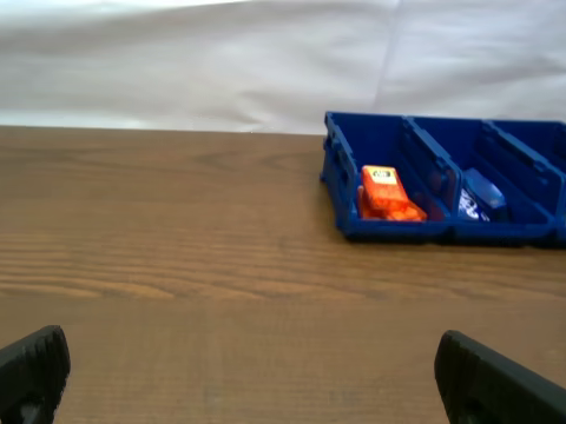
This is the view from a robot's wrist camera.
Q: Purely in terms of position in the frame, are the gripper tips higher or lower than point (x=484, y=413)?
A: Higher.
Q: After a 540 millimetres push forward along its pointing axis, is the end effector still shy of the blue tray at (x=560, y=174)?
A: No.
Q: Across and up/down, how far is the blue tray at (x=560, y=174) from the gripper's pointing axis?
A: Right 273 millimetres and down 50 millimetres.
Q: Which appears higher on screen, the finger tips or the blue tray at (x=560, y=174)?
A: The blue tray at (x=560, y=174).
